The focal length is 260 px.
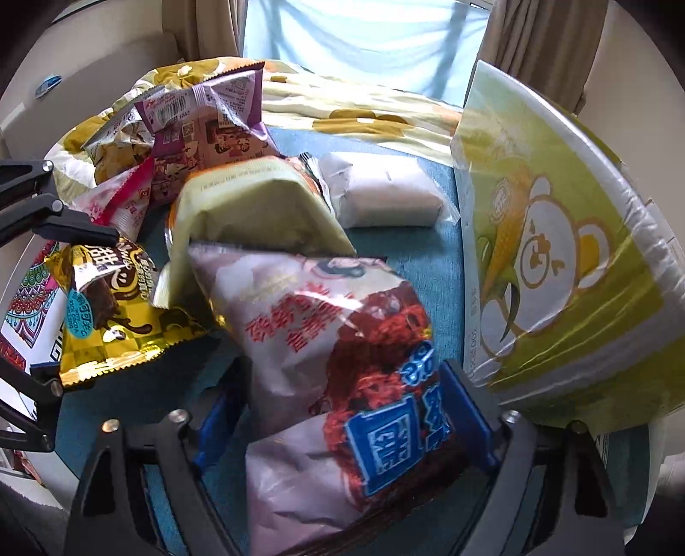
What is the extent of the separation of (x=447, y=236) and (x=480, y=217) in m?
0.038

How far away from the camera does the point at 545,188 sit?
8.1 centimetres

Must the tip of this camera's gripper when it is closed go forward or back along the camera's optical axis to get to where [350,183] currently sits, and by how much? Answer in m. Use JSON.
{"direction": "forward", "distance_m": 0.034}

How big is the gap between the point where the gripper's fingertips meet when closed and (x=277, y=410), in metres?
0.063

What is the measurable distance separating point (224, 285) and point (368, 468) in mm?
71

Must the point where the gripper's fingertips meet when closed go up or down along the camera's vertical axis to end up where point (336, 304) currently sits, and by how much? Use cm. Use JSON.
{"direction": "up", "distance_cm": 3.3}

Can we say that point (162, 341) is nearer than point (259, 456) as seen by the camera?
No

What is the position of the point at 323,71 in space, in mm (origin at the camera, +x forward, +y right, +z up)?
(1044, -110, 1195)

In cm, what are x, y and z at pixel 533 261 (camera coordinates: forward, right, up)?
(8.9, 8.1, 1.3)

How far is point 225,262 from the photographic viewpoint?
0.083m

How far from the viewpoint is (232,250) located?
8.7 centimetres

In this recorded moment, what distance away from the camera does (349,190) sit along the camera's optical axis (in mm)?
162

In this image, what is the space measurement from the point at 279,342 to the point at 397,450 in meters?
0.048

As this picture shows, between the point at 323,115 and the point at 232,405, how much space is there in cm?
81.5

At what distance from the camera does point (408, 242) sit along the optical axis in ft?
0.592

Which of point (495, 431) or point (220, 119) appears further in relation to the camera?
point (220, 119)

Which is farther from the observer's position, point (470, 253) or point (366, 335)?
point (470, 253)

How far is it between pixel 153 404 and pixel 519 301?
0.632 feet

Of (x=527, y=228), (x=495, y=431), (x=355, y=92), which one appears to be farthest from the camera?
(x=355, y=92)

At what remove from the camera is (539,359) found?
0.237 feet

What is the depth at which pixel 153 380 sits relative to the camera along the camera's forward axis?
0.373ft

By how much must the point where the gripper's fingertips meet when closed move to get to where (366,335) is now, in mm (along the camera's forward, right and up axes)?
(-59, 5, 24)

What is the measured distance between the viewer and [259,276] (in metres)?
0.080

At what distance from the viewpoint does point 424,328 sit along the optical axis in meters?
0.082

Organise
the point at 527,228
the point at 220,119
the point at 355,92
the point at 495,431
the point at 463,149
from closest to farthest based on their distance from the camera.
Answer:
the point at 495,431
the point at 527,228
the point at 220,119
the point at 463,149
the point at 355,92

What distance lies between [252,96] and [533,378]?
27.9cm

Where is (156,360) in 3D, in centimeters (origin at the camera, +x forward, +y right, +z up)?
(12.0, -10.9, -4.1)
